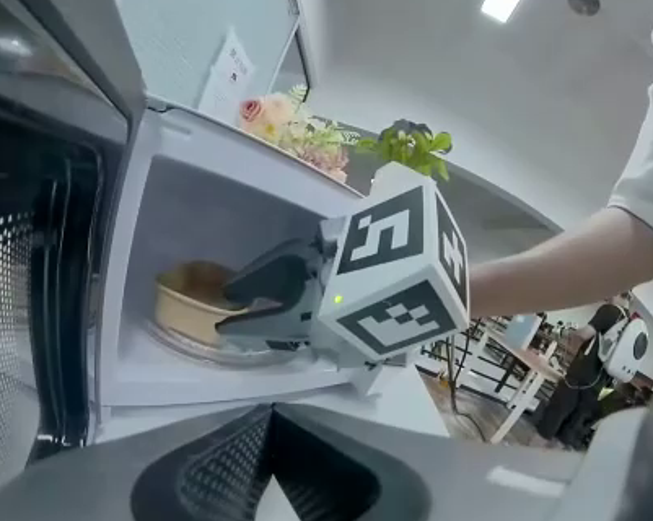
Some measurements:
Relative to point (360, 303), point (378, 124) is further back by 228.3 centimetres.
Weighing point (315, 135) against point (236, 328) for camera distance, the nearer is point (236, 328).
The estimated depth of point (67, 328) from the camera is 7.0 centimetres.
